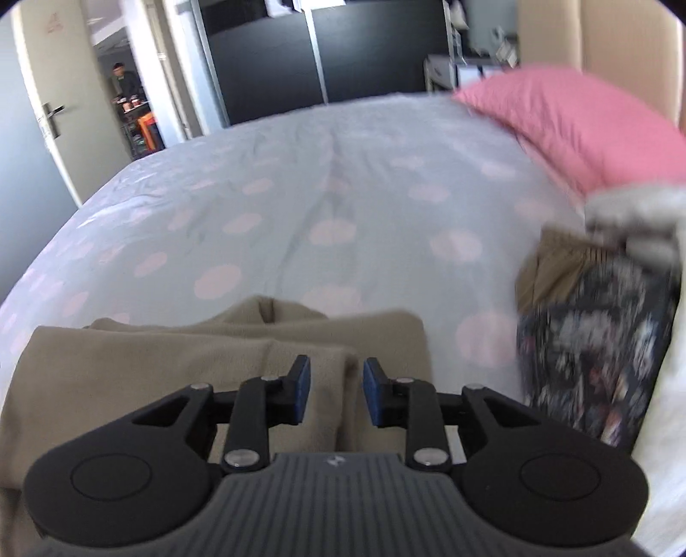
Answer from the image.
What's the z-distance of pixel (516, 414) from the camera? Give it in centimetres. Maybe 7.2 cm.
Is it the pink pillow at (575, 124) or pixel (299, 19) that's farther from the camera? Pixel (299, 19), by depth.
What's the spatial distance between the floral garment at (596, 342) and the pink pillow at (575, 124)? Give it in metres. My estimate is 0.530 m.
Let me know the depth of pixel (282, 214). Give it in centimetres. About 53.4 cm from the camera.
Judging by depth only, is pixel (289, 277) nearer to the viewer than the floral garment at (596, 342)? No
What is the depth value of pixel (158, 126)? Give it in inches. 111.9 in or so.
